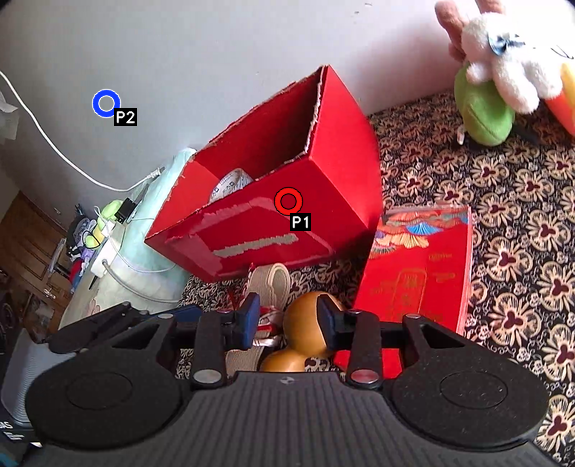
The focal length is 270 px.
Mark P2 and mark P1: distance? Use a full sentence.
As the crow flies, mark P2 to mark P1 is 71.5 cm.
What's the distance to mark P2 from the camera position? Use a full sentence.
Mark P2 is at a depth of 56.3 cm.
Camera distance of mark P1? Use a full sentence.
The image puts mark P1 at a depth of 21.8 cm.
